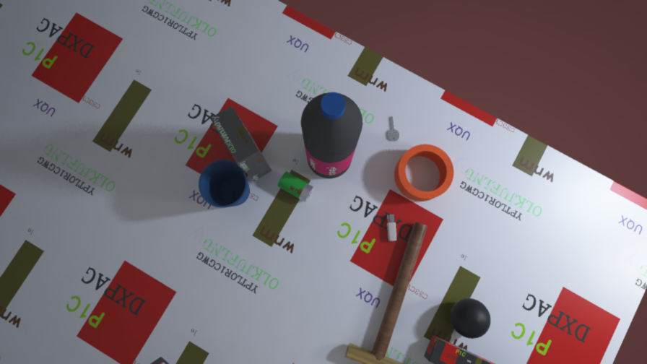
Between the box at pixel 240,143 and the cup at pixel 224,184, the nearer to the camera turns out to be the box.
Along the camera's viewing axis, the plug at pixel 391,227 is 801 millimetres out.
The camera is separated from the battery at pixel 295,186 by 793 millimetres.
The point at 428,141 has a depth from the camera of 840 millimetres.
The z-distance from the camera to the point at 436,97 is 854 millimetres.
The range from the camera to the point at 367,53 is 868 millimetres.
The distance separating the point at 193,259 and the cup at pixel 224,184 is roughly 152 millimetres.
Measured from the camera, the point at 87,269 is 802 millimetres away.
